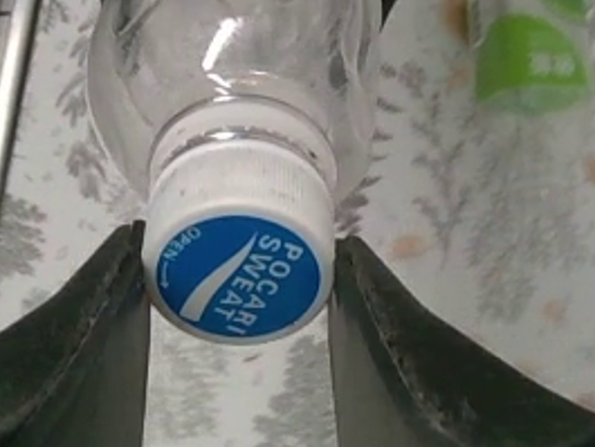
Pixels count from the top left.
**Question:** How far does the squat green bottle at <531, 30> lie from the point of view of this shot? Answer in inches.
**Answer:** Maybe 18.8 in.

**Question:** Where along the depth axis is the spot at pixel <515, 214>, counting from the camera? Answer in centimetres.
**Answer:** I'd say 51.9 cm.

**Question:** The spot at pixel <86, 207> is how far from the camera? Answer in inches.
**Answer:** Approximately 18.0 in.

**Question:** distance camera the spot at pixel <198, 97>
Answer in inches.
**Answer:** Maybe 5.9 in.

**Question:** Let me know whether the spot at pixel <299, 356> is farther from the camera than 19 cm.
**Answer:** Yes.

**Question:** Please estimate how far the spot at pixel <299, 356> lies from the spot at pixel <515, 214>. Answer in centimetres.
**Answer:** roughly 15.2 cm

